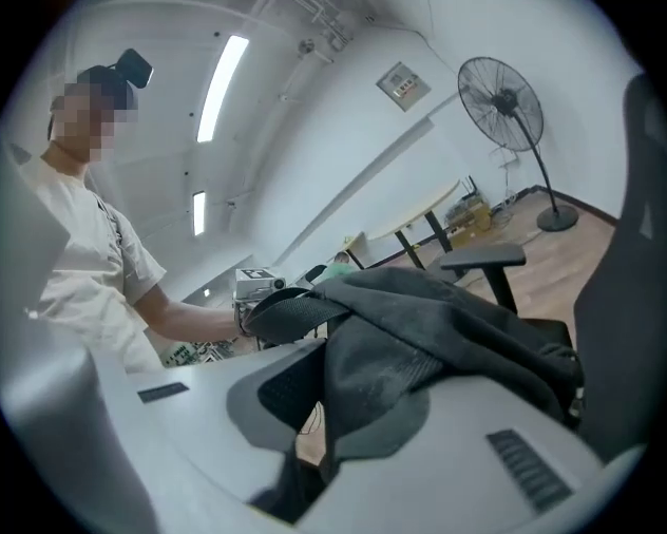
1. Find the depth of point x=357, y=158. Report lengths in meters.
1.975
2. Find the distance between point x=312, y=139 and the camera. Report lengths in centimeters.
207.8
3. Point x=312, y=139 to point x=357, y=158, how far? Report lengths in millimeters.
815
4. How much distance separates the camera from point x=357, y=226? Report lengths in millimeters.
2657
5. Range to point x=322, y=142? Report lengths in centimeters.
204.8
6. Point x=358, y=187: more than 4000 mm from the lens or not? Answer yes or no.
No
